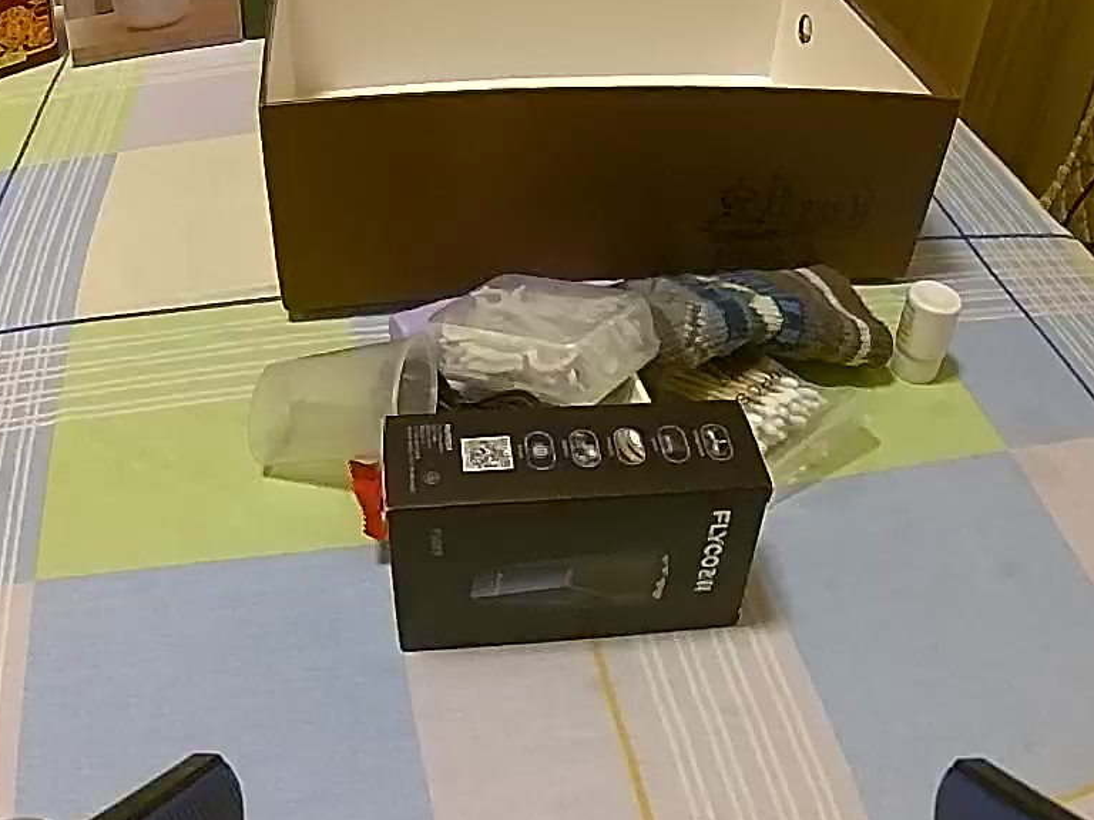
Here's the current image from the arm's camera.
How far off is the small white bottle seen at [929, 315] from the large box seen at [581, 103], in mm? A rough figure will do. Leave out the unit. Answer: 193
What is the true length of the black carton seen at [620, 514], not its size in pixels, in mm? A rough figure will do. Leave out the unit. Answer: 125
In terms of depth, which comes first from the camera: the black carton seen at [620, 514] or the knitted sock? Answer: black carton
